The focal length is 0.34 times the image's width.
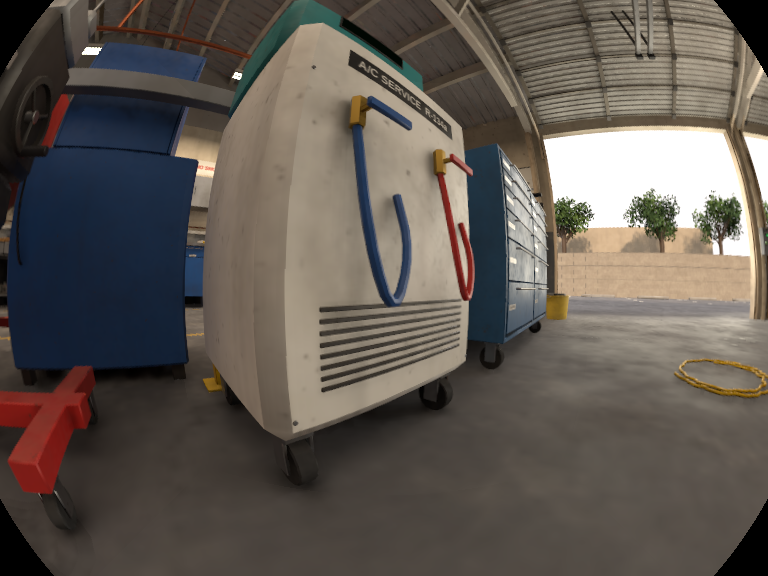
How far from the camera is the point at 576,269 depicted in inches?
386.98

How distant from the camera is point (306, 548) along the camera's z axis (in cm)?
21.6

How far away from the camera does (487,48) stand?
6.840ft

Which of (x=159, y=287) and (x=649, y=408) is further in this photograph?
(x=159, y=287)

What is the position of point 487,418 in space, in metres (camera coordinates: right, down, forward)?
(0.275, 0.347, 0.606)

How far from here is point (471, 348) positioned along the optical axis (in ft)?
4.608

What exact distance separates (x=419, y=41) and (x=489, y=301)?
3.666 m

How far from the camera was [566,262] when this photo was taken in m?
10.162

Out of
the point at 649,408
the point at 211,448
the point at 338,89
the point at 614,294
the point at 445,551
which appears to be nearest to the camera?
the point at 445,551

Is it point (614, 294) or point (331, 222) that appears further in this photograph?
point (614, 294)

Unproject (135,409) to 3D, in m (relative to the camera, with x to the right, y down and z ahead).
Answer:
(-0.680, 0.333, 0.437)

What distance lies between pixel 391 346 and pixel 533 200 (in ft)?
4.930

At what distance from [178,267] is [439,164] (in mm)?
858

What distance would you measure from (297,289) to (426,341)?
299 mm

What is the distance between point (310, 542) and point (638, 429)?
75.3 centimetres

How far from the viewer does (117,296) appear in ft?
1.759

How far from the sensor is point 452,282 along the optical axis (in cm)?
59.6

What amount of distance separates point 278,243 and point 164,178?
0.780 m

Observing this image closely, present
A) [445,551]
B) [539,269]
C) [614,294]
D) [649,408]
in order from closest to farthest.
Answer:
1. [445,551]
2. [649,408]
3. [539,269]
4. [614,294]

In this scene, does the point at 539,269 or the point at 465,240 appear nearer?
the point at 465,240

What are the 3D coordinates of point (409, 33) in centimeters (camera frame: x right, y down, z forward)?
(35.5, -354.3, 244.6)

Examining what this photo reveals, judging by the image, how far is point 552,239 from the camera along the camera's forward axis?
3.212m

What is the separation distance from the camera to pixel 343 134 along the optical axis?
1.155 ft
